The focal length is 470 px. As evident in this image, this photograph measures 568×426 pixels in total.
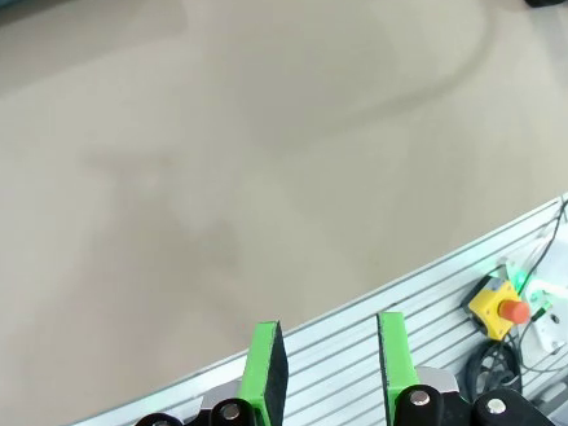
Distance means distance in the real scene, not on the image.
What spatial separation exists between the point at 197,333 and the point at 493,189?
1.358 feet

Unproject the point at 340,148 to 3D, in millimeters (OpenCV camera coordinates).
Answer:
(62, -71, 507)

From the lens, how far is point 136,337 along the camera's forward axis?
452mm

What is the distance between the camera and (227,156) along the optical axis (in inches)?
18.50

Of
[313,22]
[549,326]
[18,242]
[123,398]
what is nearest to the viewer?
[18,242]

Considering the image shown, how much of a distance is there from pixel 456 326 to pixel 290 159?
0.448 meters

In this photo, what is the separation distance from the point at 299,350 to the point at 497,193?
1.155 ft

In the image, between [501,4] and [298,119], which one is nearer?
[298,119]

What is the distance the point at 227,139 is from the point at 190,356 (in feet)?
0.745

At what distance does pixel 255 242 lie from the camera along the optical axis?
484 mm

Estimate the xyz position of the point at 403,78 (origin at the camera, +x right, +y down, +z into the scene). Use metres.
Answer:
(0.138, -0.159, 0.525)

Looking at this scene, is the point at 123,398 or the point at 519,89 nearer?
the point at 123,398

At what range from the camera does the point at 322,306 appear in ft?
1.681

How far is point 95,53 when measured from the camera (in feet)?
1.379

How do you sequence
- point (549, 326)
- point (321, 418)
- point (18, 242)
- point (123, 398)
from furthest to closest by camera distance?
point (549, 326)
point (321, 418)
point (123, 398)
point (18, 242)

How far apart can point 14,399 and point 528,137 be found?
2.371ft

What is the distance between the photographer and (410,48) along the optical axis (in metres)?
0.526

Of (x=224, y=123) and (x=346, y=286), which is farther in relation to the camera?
(x=346, y=286)

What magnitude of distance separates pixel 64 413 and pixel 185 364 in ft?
0.484

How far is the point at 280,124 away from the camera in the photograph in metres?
0.484

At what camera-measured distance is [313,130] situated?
1.628ft

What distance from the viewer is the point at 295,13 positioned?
48.0cm

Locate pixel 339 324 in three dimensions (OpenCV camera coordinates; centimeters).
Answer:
(8.0, 16.2, 66.9)
